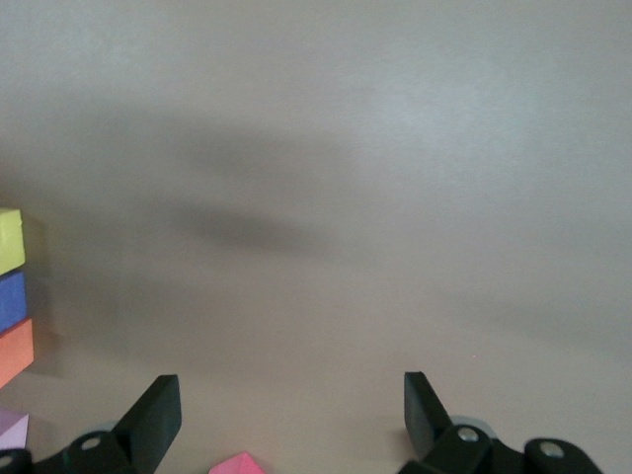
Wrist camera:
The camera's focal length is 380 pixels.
estimated depth of the point at (455, 416): 45.4 centimetres
distance camera to the point at (331, 99): 36.0 centimetres
the point at (609, 404) camera distance: 43.9 centimetres
farther of the point at (140, 236) and the point at (523, 58): The point at (140, 236)
